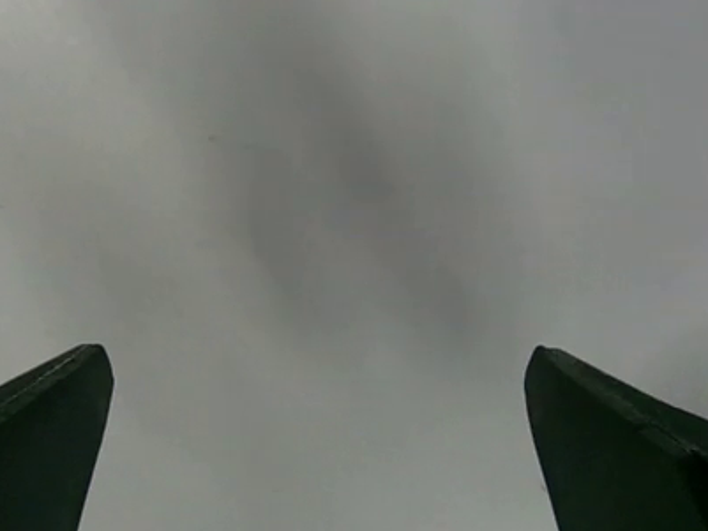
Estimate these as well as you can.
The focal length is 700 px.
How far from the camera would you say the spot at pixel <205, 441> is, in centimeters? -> Roughly 27.1cm
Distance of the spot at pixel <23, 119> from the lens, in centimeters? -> Roughly 19.5cm
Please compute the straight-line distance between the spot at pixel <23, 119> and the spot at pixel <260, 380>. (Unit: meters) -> Roughly 0.123m
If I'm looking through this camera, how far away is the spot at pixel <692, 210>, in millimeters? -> Roughly 256mm
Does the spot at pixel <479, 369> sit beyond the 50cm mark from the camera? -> Nope
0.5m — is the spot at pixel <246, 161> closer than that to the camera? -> Yep
